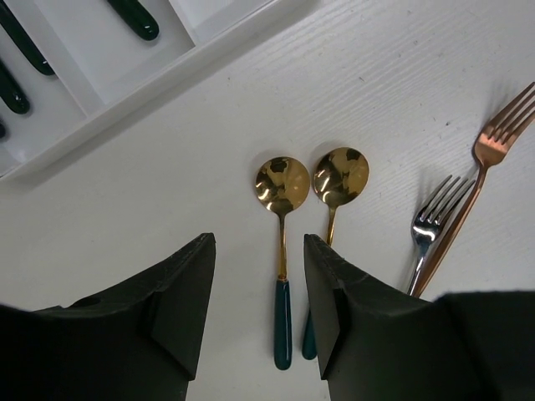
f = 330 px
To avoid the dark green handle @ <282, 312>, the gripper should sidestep left.
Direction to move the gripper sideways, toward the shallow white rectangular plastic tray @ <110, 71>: left.
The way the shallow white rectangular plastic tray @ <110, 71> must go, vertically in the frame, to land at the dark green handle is down.
